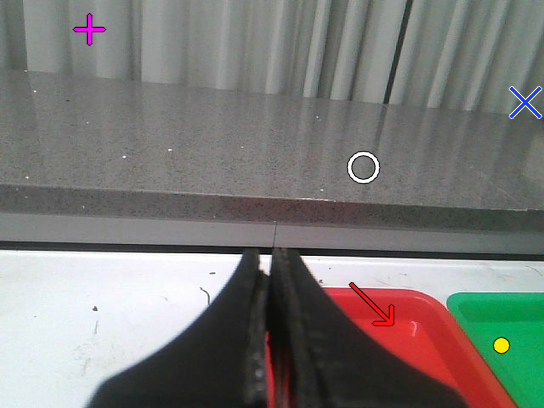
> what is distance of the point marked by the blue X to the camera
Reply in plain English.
The z-distance from the camera to the point marked by the blue X is 119.8 cm.
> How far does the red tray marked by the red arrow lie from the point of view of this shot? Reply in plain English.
In camera coordinates, the red tray marked by the red arrow has a depth of 50.6 cm.
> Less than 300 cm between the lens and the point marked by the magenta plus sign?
Yes
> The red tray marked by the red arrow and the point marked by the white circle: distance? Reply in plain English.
Taking depth into account, the red tray marked by the red arrow and the point marked by the white circle are 28.3 cm apart.
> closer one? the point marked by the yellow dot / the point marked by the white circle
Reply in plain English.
From the camera's viewpoint, the closer of the point marked by the yellow dot and the point marked by the white circle is the point marked by the yellow dot.
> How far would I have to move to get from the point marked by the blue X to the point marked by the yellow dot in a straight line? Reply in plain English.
As the crow flies, the point marked by the blue X to the point marked by the yellow dot is 94.1 cm.
